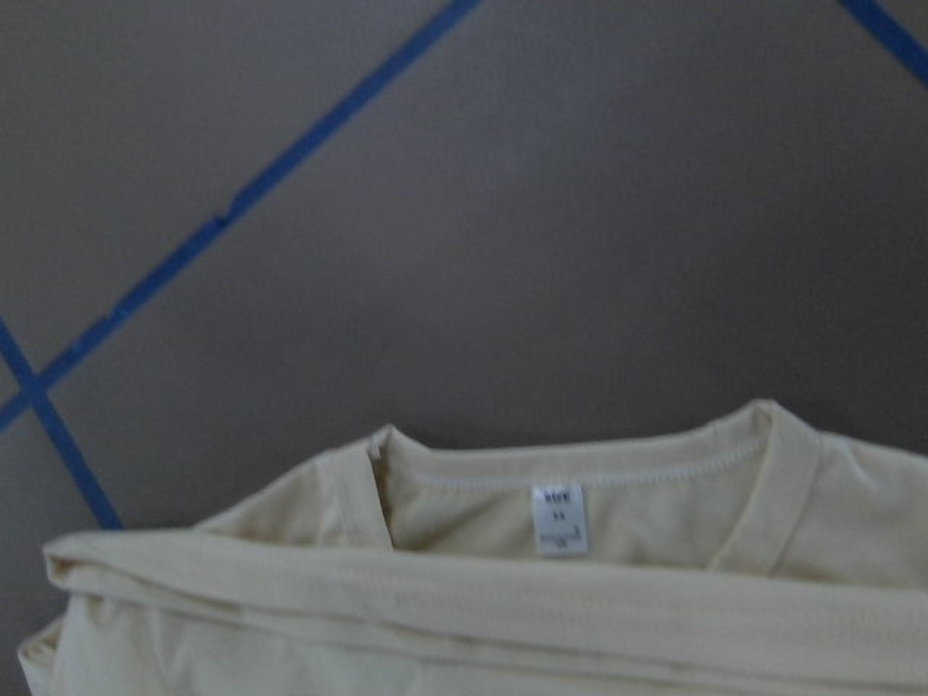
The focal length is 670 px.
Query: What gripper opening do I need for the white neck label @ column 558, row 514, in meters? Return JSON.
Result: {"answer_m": 0.02}
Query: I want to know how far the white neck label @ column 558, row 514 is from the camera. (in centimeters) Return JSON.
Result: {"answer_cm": 27}
